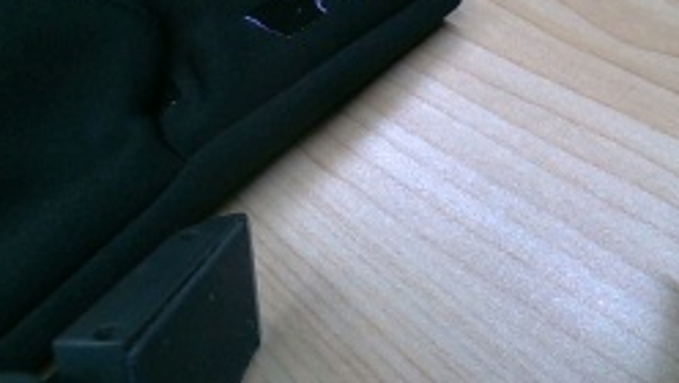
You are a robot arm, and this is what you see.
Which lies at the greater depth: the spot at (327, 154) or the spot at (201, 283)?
The spot at (327, 154)

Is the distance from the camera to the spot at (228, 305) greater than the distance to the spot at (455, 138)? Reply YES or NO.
NO

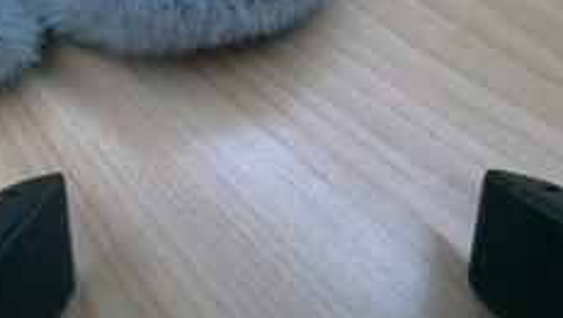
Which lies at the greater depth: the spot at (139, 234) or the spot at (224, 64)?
The spot at (224, 64)

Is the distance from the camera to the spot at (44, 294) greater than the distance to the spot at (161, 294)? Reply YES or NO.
NO

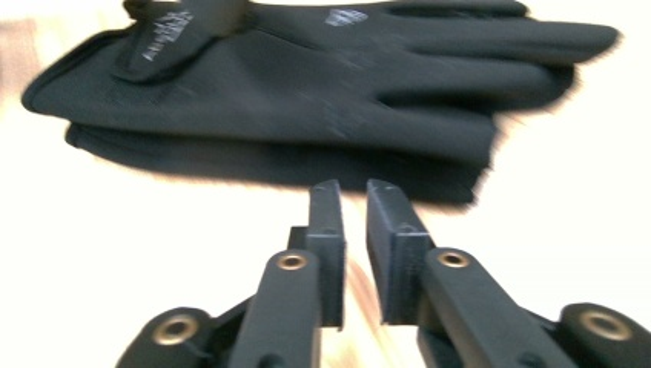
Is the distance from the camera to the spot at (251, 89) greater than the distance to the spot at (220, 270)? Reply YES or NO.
YES

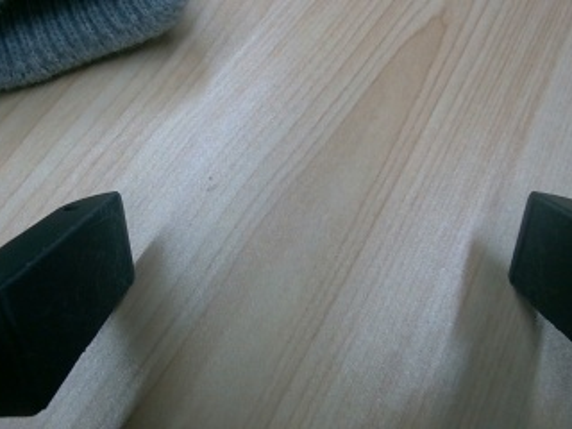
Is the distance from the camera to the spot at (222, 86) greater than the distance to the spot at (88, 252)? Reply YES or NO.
YES

